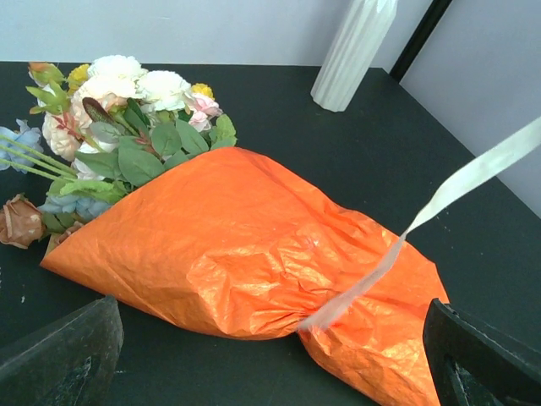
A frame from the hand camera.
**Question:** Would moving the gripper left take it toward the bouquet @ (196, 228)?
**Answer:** Yes

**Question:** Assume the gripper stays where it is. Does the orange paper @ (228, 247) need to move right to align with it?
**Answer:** Yes

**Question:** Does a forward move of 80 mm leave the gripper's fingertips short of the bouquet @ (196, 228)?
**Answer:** Yes

